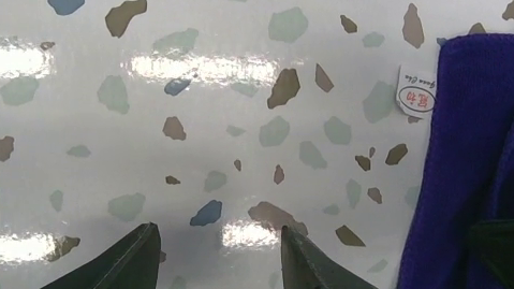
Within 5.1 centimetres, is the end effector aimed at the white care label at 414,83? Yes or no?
No.

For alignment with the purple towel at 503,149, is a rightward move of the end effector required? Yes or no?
Yes.

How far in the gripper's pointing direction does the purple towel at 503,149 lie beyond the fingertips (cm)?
5.7

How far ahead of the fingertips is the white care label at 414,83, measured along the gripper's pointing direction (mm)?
86

